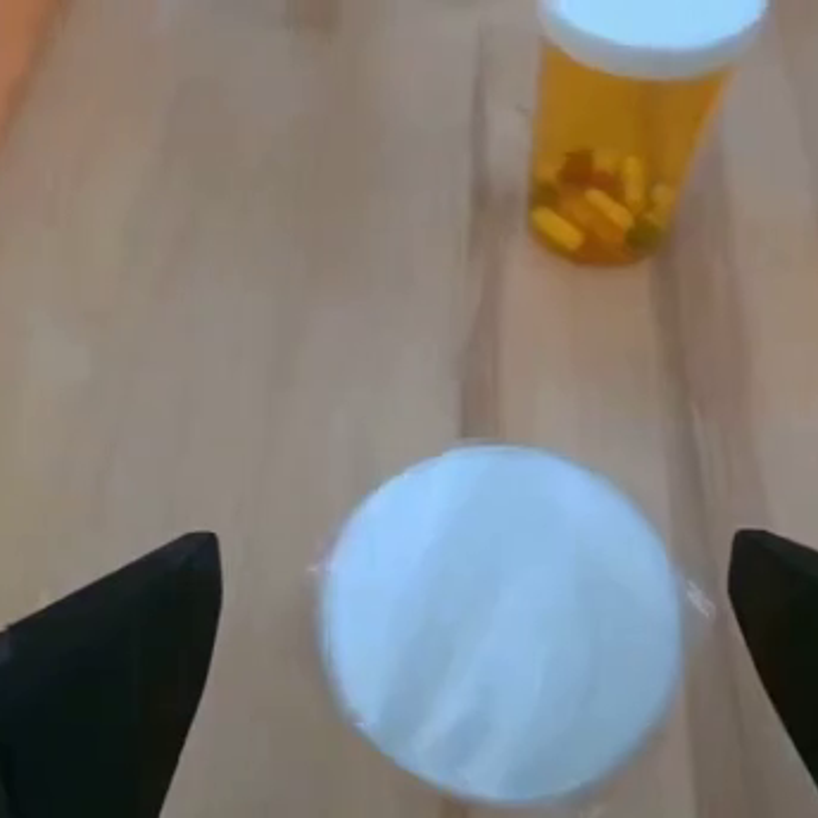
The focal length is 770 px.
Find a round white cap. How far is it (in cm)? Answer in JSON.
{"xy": [655, 39], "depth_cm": 14.2}
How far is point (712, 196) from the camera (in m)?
0.209
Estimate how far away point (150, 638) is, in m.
0.084
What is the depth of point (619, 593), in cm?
9.4
